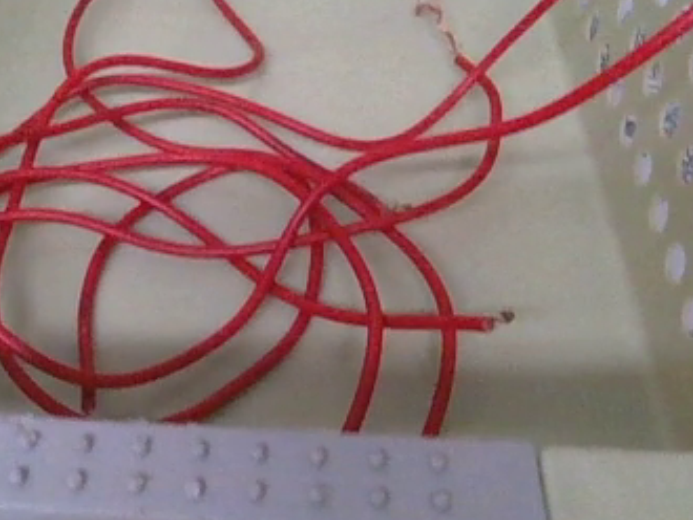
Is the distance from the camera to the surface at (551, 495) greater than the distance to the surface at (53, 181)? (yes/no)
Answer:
no
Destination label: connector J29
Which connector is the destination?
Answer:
J29
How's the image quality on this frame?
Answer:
Soft and a bit grainy.
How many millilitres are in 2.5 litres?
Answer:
2500 mL
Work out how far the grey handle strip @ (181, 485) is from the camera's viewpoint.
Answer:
~83 mm
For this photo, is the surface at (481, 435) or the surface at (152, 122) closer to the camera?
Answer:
the surface at (481, 435)
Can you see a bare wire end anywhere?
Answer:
Yes, near the top.
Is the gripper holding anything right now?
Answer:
No, nothing is visibly held; only a grey studded edge shows at the bottom of the frame.
